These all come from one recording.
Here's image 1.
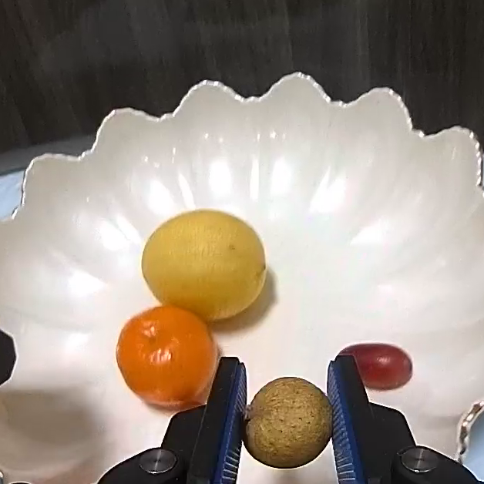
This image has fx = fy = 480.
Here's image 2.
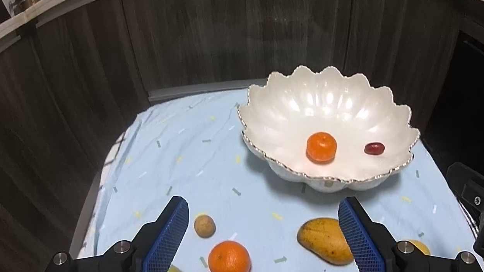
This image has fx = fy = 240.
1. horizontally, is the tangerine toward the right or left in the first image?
left
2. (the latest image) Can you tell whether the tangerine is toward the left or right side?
right
